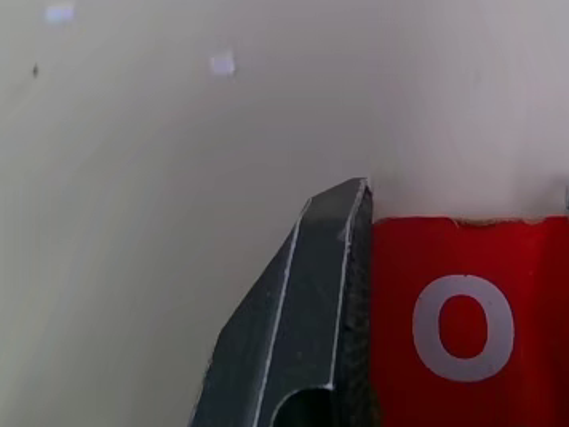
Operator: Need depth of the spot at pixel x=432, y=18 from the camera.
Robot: About 121 millimetres.
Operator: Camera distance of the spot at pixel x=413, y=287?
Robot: About 92 millimetres.
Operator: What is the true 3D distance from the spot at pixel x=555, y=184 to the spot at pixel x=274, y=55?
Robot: About 59 millimetres.
